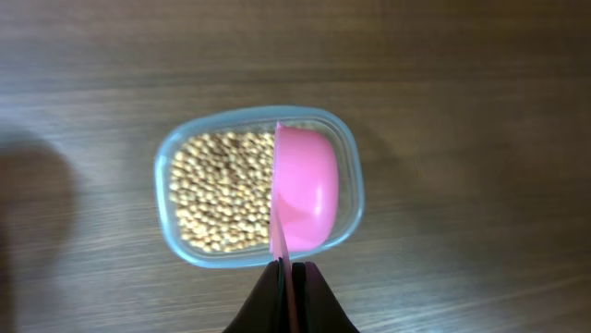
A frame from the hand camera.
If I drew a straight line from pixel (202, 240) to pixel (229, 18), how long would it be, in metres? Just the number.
0.229
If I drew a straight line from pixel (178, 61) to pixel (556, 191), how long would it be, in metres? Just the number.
0.464
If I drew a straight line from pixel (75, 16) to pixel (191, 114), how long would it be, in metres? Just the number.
0.146
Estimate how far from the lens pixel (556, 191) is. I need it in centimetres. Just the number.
36.4
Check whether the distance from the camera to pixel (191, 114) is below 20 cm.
No.
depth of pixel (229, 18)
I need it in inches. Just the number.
12.4
